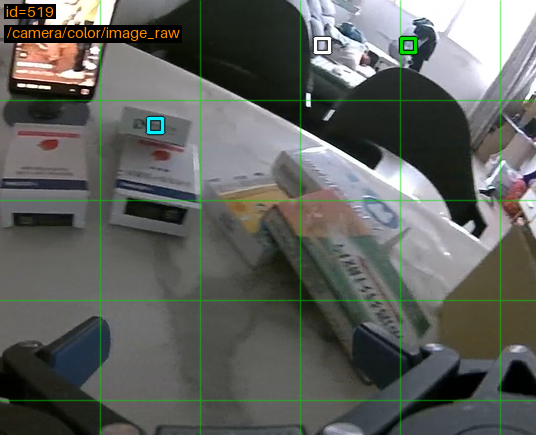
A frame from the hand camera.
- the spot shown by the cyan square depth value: 24.0 cm
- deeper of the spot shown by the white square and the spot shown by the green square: the spot shown by the green square
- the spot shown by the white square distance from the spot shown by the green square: 195.4 cm
